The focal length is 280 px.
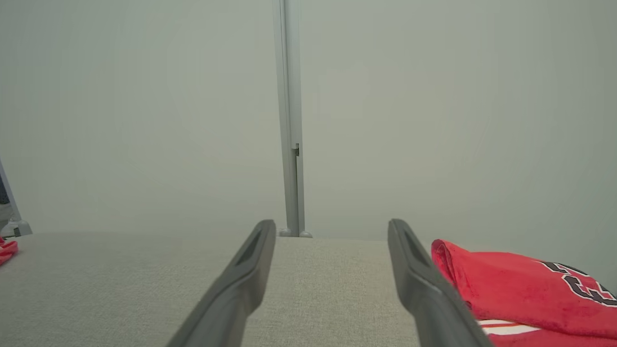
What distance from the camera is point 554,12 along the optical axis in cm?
61.1

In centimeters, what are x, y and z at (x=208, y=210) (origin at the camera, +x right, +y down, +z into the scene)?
(-31.6, 11.9, 88.9)

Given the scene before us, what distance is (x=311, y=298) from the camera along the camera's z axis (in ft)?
1.047

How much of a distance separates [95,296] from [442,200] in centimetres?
76.1

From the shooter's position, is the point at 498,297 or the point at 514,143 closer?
the point at 498,297

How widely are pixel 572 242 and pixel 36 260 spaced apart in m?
1.219

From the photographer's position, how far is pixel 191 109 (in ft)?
2.699

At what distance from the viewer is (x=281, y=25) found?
28.89 inches

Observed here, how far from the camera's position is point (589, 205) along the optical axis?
677 millimetres

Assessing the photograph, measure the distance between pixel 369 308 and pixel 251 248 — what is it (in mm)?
261

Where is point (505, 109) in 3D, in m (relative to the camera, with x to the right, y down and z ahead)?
(0.490, -0.161, 0.672)

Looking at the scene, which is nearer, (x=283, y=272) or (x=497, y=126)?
(x=283, y=272)

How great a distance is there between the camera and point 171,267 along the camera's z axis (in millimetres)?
407

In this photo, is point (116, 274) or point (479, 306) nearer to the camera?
point (479, 306)

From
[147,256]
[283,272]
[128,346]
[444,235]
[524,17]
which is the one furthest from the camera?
[444,235]

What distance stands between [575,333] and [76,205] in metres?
1.286

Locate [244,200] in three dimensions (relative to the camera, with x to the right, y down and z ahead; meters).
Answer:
(-0.198, 0.084, 0.861)

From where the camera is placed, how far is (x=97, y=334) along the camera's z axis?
0.278 meters

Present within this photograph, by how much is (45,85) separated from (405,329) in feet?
3.790

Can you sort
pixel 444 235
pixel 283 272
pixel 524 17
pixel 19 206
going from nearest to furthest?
pixel 283 272 → pixel 524 17 → pixel 444 235 → pixel 19 206

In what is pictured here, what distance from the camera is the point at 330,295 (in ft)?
1.066

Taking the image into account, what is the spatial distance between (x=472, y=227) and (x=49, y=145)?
132.8 centimetres

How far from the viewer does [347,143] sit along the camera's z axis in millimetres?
760
